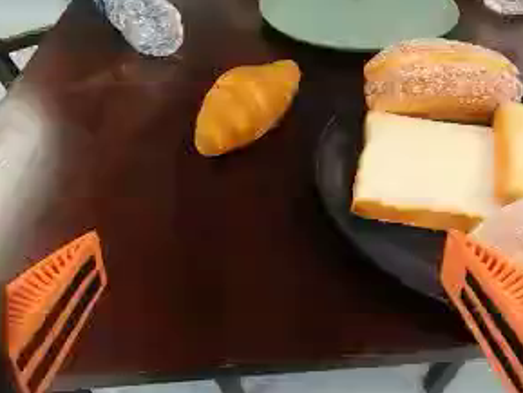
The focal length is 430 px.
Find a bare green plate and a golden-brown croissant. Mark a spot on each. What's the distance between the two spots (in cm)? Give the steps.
Bare green plate: pixel (361, 9), depth ≈ 56.8 cm
Golden-brown croissant: pixel (247, 105), depth ≈ 35.6 cm
Difference across the image ≈ 20.4 cm
Depth difference = 56.8 - 35.6 = 21.2 cm
Distance = √(difference across the image² + depth difference²) = √(20.4² + 21.2²) = 29.4 cm
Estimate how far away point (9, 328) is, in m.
0.120
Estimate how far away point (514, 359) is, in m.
0.128
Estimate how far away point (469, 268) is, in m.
0.158
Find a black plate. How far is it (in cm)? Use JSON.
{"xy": [350, 220], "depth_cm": 30.0}
